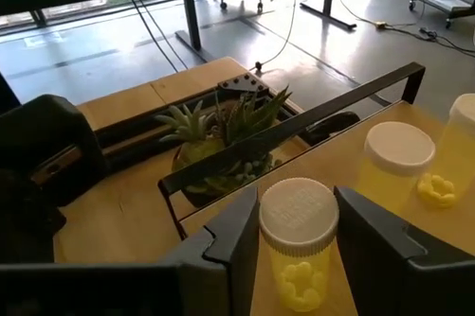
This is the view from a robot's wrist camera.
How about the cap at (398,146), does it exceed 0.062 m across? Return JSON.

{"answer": false}

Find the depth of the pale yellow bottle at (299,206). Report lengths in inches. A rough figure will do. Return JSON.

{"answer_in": 4}

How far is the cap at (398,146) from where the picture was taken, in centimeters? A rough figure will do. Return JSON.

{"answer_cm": 12}

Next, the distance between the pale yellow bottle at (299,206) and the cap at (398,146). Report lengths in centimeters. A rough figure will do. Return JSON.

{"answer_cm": 5}

